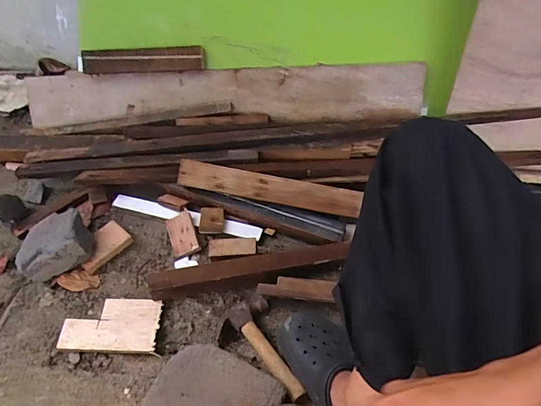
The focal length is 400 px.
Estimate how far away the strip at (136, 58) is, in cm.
100.1
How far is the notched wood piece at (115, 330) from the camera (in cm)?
77.2
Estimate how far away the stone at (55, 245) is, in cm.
82.1
